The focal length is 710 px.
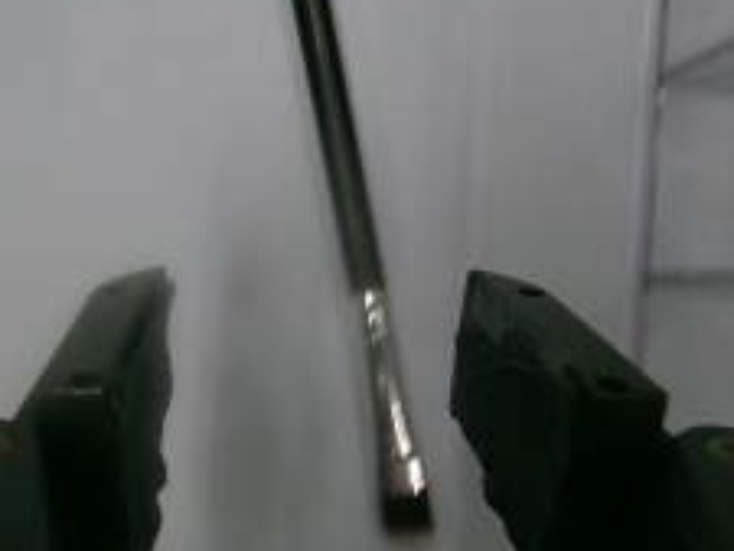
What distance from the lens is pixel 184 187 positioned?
5.42 inches

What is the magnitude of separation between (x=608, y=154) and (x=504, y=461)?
0.291 ft

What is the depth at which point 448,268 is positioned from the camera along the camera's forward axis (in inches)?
5.87

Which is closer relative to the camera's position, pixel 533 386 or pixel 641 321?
pixel 533 386

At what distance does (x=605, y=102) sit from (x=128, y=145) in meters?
0.098

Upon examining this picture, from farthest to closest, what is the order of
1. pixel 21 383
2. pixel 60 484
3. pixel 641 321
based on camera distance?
pixel 641 321, pixel 21 383, pixel 60 484

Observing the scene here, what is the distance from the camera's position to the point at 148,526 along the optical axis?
0.079 m

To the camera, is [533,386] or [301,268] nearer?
[533,386]

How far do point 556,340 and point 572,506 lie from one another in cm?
1.8

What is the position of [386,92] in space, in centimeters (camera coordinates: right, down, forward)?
(0.3, -3.7, 14.7)

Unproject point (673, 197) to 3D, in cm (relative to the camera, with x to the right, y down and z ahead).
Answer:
(6.1, -1.6, 15.7)

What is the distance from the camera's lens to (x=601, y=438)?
0.075m

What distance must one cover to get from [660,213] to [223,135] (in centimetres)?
9.0

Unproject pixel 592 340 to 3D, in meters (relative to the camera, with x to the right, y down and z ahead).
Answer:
(0.025, 0.007, 0.085)

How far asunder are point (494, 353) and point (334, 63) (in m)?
0.077

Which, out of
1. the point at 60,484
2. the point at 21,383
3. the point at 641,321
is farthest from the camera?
the point at 641,321

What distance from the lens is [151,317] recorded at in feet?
0.293

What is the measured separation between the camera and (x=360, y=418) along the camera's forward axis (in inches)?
5.68

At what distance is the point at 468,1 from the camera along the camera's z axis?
15.1cm

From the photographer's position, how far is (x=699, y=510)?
0.068 meters

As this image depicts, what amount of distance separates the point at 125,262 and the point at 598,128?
100 millimetres

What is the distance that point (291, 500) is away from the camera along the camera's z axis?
141 mm

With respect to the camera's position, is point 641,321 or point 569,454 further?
point 641,321
